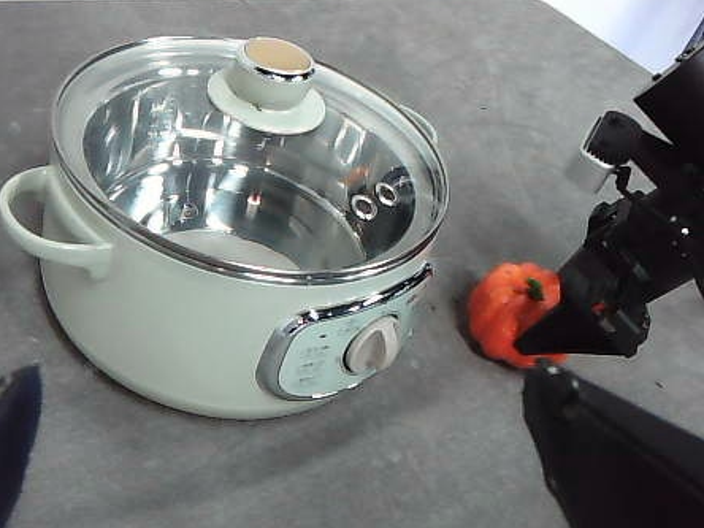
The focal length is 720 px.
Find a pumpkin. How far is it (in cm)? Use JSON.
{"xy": [500, 311], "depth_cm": 51.2}
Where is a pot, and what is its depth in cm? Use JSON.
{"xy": [165, 319], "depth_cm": 37.1}
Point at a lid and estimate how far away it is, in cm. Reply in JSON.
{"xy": [165, 145], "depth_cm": 50.1}
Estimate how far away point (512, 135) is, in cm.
80.9
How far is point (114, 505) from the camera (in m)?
0.391
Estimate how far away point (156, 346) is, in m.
0.385
